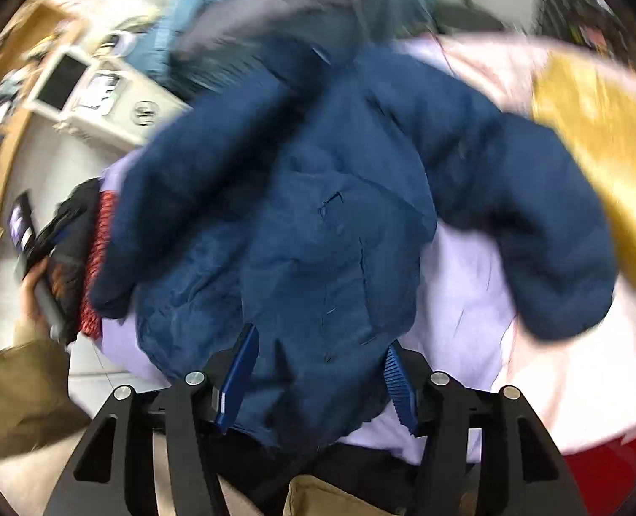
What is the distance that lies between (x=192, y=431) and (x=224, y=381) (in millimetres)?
26

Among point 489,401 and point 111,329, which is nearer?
point 489,401

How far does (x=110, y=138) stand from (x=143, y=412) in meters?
1.408

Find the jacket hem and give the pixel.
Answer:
[313, 392]

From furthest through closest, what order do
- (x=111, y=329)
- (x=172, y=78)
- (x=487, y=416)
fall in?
(x=172, y=78), (x=111, y=329), (x=487, y=416)

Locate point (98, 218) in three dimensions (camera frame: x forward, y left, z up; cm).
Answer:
(61.3, 71.7, 13.1)

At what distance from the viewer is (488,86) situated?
279mm

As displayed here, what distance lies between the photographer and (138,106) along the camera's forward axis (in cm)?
88.8

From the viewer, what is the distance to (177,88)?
1182 millimetres

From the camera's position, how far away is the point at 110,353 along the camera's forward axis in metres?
0.532

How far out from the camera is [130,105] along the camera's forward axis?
0.846 meters

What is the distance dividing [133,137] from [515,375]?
1549 millimetres

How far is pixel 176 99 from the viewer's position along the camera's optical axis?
105.6 centimetres

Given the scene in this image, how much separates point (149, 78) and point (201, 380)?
5.280 ft

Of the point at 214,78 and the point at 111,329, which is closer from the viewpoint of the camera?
the point at 111,329

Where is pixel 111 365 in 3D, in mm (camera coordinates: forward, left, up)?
(536, 613, -319)

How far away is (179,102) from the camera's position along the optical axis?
3.539 ft

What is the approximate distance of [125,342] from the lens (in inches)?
19.48
